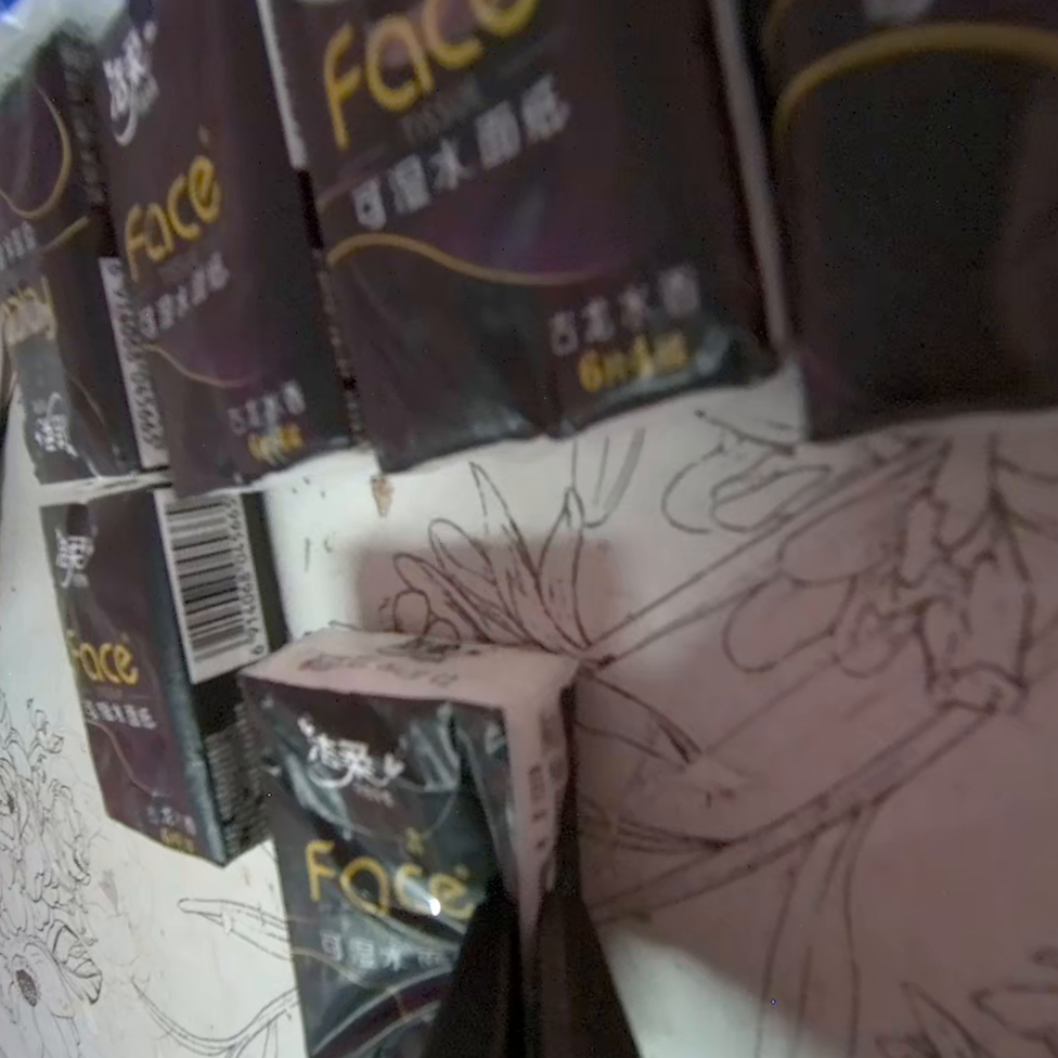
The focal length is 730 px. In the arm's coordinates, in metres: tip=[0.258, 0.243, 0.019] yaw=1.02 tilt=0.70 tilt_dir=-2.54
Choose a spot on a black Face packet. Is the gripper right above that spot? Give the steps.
Black Face packet: pixel (165, 582)
Spot straight below the gripper: (584, 890)
Offset right in the picture ~ -0.068 m
Offset up in the picture ~ 0.036 m
Picture right, in the arm's axes = (cos(yaw), sin(yaw)) = (cos(1.02), sin(1.02)) = (0.523, 0.852)
Picture up, in the arm's axes = (-sin(yaw), cos(yaw)) = (-0.852, 0.523)
Move = offset right * picture right + offset up * picture up = -0.068 * (0.523, 0.852) + 0.036 * (-0.852, 0.523) = (-0.066, -0.039) m
Target = tip + move = (0.258, 0.243) + (-0.066, -0.039) = (0.192, 0.204) m
Distance to move = sqrt((-0.066)**2 + (-0.039)**2) = 0.077 m
Lined up (within 0.02 m)? 0.077 >= 0.02, so no
